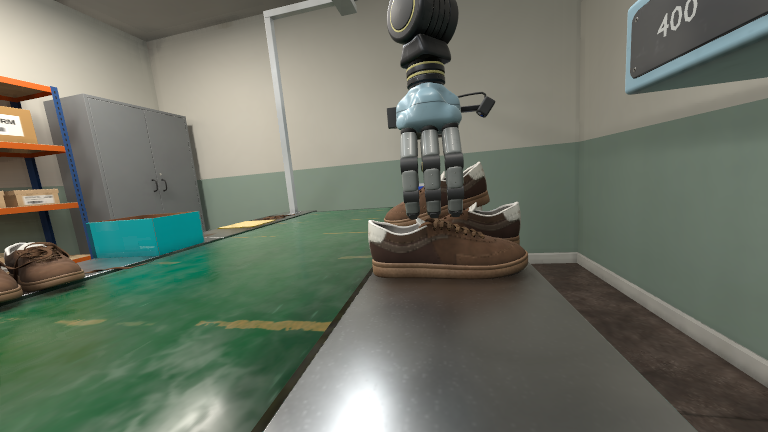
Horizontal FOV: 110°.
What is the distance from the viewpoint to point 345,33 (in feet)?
8.69

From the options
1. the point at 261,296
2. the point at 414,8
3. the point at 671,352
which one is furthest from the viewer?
the point at 671,352

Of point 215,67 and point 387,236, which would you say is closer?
point 387,236

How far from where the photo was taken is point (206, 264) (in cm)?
67.7

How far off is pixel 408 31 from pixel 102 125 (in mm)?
3088

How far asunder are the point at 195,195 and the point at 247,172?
0.65m

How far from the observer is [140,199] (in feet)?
8.31

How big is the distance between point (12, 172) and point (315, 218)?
2.60 m

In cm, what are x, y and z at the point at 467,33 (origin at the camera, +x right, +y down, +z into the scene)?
(74.9, -163.6, 243.8)

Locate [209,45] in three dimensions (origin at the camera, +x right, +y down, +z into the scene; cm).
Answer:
(-189.7, -185.4, 295.6)

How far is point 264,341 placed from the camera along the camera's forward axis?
1.026 feet

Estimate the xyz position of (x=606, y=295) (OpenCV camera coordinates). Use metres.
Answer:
(1.534, 0.548, 1.874)

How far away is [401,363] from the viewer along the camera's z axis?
0.24 meters

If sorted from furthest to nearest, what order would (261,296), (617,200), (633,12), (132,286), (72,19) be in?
1. (72,19)
2. (617,200)
3. (132,286)
4. (261,296)
5. (633,12)

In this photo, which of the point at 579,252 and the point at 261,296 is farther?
the point at 579,252

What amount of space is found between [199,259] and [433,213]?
678mm

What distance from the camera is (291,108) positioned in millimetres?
2875

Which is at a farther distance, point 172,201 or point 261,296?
point 172,201

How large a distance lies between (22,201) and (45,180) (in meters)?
0.55

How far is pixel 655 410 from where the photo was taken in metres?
0.18

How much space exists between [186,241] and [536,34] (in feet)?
9.62

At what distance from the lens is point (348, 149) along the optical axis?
9.244 feet

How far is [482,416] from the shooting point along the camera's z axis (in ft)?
0.61
